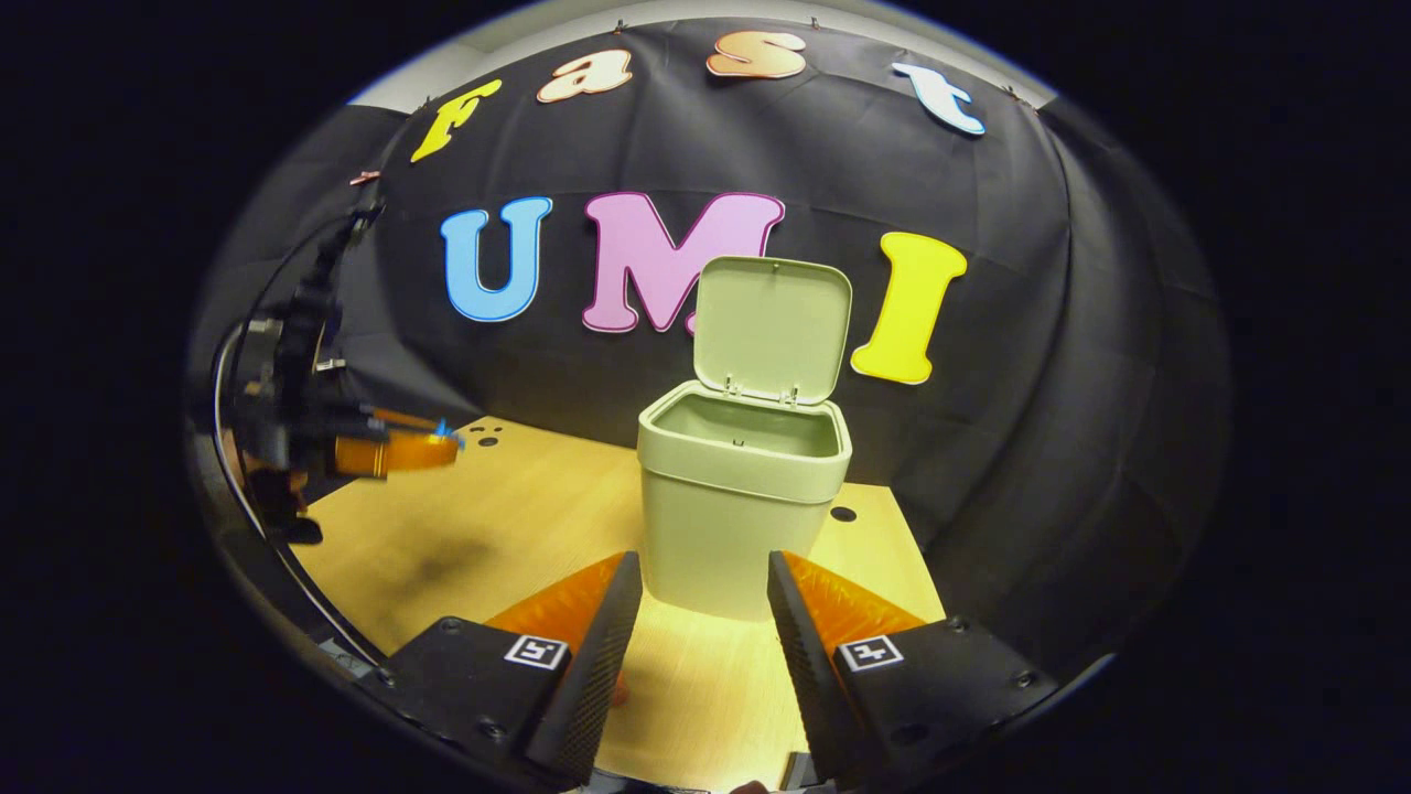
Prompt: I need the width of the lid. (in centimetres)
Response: 19.1 cm, roughly.

